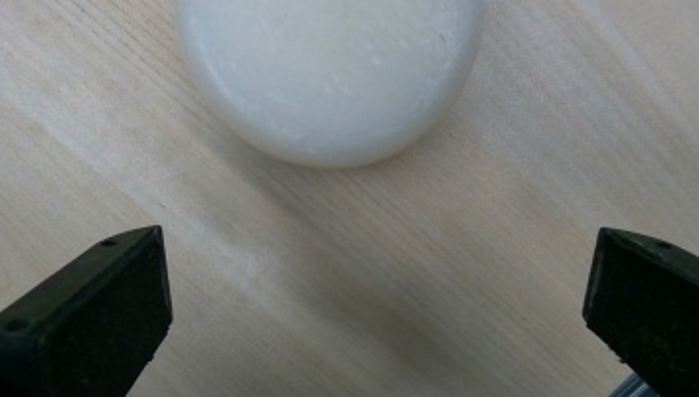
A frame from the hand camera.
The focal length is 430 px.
in the picture how much farther away the point at (466, 239) is than the soap bar at (332, 60)
[inches] Leave out the unit.
1.6
I'd like the distance from the camera to the point at (405, 317). [inches] Leave out the unit.
5.4
What's the spatial distance between the soap bar at (332, 60) and the point at (178, 228)? [inches] Leave out the unit.
2.9
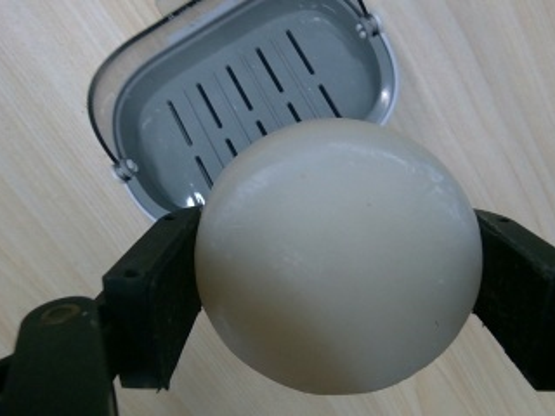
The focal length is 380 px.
in the picture how much farther away the point at (543, 130) is than the cream-white round soap ball at (340, 255)
[inches] Leave out the unit.
5.3
I'd like the distance from the camera to the point at (443, 179). [inches] Leave out the unit.
3.0
What's the spatial distance between the cream-white round soap ball at (340, 255) and the point at (300, 260)? [inches] Leave out the unit.
0.3
